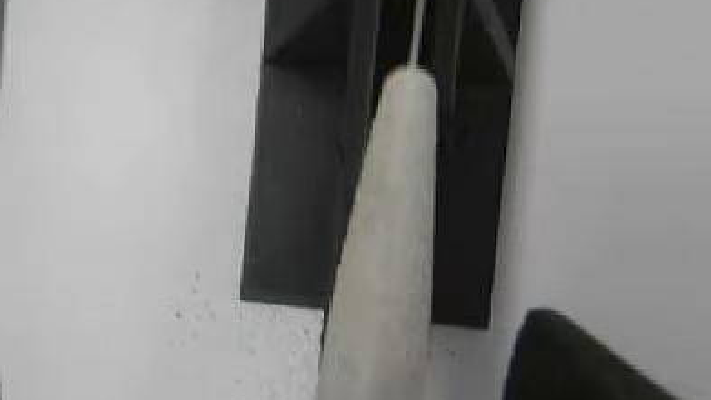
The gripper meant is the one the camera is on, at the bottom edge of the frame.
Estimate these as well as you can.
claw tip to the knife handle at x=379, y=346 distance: 3.0 cm.
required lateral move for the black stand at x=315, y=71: Right.
